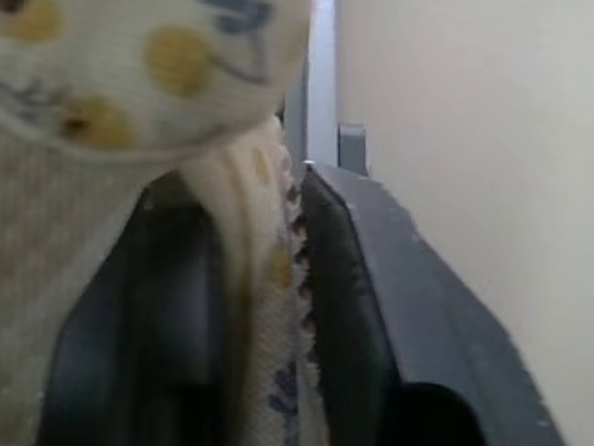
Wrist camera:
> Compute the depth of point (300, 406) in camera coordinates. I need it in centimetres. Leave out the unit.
7.9
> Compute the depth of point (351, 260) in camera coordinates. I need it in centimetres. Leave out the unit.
7.2
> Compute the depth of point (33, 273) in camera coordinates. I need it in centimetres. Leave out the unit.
10.2
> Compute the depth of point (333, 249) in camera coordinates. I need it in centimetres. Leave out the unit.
7.7
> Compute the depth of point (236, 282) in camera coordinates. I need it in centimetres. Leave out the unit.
7.9
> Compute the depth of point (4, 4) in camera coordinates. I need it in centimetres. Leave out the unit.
5.5
